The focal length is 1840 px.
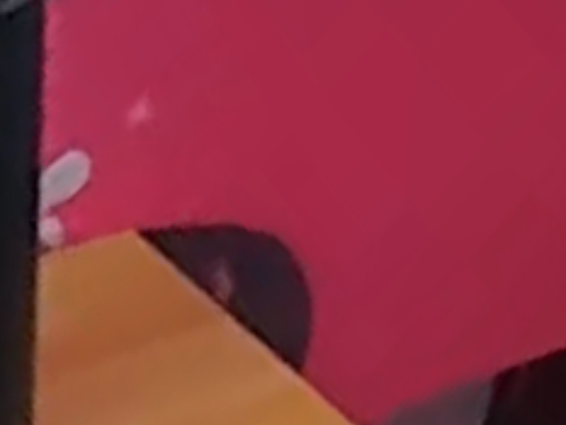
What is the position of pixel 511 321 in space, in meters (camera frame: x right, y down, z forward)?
(0.183, 0.088, 1.470)

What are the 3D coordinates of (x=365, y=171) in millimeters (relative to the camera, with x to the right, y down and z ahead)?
(68, -34, 1514)

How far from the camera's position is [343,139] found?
1.53m

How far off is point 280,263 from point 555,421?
51.5cm

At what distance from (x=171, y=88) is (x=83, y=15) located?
0.323ft

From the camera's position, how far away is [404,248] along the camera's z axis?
1.53 metres

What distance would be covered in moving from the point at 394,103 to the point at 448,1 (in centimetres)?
11.4

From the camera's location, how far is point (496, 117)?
4.716ft

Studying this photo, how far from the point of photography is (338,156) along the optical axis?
1.53 metres

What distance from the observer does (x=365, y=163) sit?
1.52m

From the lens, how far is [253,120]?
1.55 m

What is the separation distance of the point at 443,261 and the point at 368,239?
0.08 meters

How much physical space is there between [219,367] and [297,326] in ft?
0.58

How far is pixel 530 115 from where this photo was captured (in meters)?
1.42

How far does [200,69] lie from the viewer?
157.4 centimetres

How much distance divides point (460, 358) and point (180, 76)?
0.34 metres

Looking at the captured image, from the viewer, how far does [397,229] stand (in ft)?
5.03

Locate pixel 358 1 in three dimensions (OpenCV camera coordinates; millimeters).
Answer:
(61, -170, 1485)
